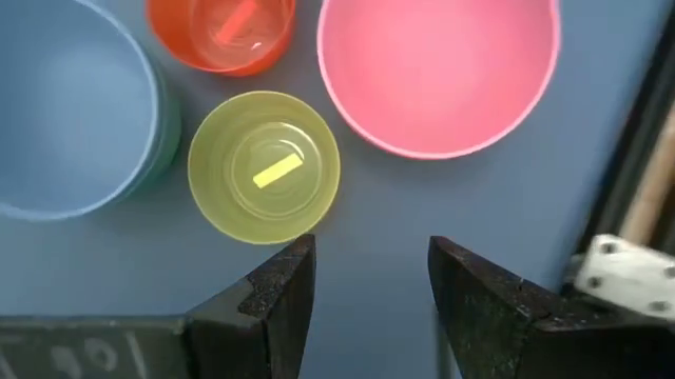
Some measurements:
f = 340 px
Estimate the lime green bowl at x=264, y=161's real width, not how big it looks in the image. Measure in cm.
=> 11.8cm
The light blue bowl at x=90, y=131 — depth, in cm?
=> 28.5cm
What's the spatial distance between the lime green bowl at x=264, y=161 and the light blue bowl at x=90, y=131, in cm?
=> 14.7cm
